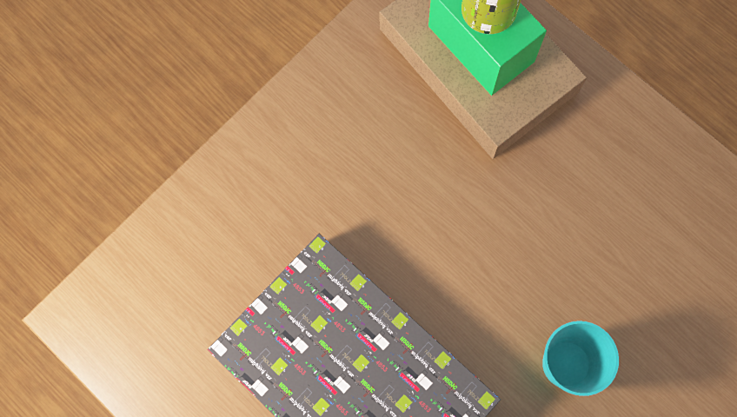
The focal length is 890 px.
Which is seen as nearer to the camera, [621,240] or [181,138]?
[621,240]

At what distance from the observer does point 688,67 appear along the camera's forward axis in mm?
1979

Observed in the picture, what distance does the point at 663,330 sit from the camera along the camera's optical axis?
3.638 feet

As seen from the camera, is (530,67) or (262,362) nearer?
(262,362)

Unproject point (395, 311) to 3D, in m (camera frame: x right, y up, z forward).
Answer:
(0.033, -0.123, 1.068)

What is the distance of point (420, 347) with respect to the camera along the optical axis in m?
1.056

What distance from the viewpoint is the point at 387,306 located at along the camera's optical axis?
1070 millimetres

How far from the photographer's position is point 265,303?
1074mm

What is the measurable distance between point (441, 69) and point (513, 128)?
0.120m

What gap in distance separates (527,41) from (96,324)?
63.8 cm

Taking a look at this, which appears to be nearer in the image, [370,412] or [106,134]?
[370,412]

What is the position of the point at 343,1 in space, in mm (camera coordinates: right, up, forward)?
(-57, 475, 2040)

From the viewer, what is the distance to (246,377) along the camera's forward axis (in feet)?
3.454

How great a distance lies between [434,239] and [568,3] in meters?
1.080

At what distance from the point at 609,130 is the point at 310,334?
0.476 metres

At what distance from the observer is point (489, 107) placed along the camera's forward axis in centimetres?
113.2

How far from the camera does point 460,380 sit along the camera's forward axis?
1046 mm

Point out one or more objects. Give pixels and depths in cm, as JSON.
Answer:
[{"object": "cup", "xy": [580, 358], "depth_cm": 109.9}, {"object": "box", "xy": [342, 349], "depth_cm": 105.8}]
